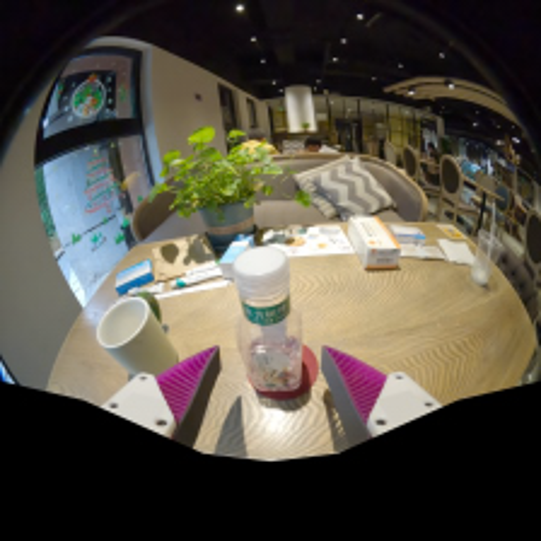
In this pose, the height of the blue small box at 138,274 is 28 millimetres.
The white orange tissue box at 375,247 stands 50 millimetres high.
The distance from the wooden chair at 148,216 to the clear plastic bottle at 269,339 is 1337 millimetres.
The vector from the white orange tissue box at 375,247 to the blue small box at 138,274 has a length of 503 millimetres.
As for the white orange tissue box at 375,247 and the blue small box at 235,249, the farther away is the blue small box.
